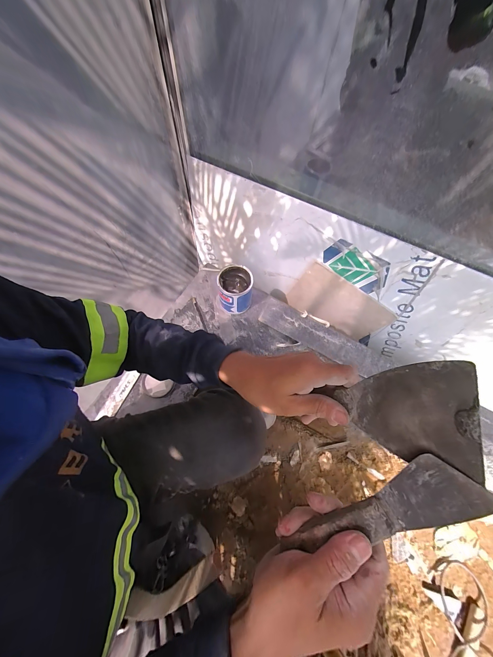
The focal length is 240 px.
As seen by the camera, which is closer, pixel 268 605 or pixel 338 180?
pixel 268 605

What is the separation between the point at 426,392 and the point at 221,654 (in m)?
0.271

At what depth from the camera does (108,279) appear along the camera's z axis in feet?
2.490

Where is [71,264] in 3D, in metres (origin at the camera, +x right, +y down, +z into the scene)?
(-0.466, -0.169, 0.629)

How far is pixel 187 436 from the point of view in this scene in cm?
31.4

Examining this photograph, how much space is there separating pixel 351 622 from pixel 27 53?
81.2cm

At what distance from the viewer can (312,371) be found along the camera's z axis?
231 mm

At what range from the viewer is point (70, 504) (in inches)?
8.18

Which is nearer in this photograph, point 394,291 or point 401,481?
point 401,481

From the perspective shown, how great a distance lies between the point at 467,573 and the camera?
26.09 inches

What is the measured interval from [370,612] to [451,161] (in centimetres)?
69.7

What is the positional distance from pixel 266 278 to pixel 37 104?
30.15 inches

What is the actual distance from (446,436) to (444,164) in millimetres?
574

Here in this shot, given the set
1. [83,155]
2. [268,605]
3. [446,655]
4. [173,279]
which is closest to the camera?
[268,605]

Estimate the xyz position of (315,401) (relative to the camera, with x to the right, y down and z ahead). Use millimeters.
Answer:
(69, 73, 236)

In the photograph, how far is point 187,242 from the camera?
1069 millimetres

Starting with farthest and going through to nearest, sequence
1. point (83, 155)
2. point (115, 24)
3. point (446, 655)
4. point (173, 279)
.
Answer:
point (173, 279) > point (446, 655) > point (83, 155) > point (115, 24)

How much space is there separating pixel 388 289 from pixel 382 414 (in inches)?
25.94

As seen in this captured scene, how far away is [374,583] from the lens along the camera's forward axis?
0.179 meters

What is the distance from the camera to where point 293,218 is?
0.724m

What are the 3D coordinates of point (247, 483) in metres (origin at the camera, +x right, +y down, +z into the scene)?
(0.003, 0.480, 0.729)

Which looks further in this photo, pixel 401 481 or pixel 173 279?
pixel 173 279

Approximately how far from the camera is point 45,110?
42.3cm
